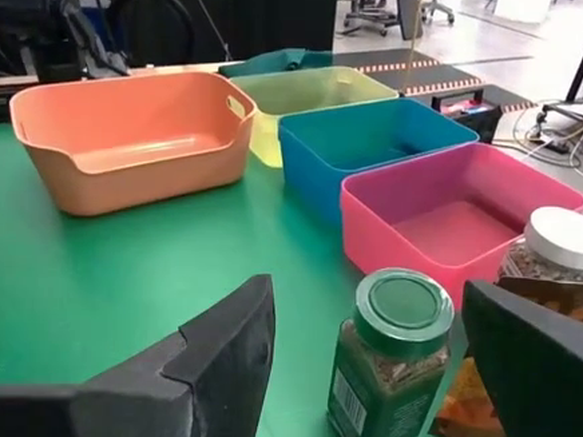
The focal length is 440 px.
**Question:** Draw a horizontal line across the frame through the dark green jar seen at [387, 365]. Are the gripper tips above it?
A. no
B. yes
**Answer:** B

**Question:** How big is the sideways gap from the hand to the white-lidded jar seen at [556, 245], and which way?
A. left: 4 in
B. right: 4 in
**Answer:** B

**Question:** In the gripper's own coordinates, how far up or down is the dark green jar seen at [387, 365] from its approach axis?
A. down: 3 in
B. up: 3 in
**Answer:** A

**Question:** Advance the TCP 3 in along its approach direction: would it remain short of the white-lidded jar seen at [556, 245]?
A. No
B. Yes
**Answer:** B

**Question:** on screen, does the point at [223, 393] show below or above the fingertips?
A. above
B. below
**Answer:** B

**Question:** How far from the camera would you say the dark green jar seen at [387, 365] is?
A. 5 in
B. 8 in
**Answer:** B

